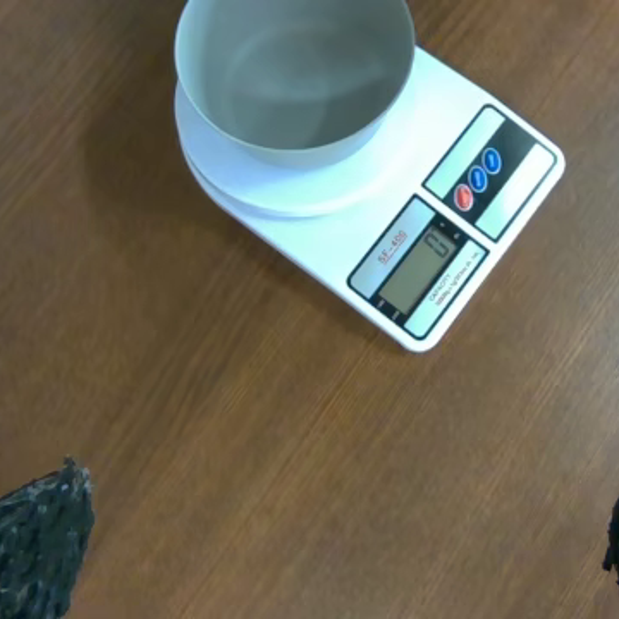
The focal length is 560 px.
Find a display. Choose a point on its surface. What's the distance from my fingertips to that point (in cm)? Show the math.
Where the fingertips would meet: at (354, 508), depth ≈ 9.5 cm
Display: at (425, 260), depth ≈ 32.2 cm
Forward = object depth - fingertip depth = 32.2 - 9.5 = 22.7 cm
Right of the fingertips ≈ 3.9 cm
Down from the fingertips ≈ -6.3 cm
Distance = √(forward² + right² + down²) = √(22.7² + 3.9² + (-6.3)²) = 23.9 cm
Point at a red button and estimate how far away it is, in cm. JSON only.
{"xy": [465, 196], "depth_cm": 32.9}
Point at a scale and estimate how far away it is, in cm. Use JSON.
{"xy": [396, 222], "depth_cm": 32.3}
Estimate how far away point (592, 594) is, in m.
0.302
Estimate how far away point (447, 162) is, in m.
0.331
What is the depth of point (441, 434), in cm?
32.1
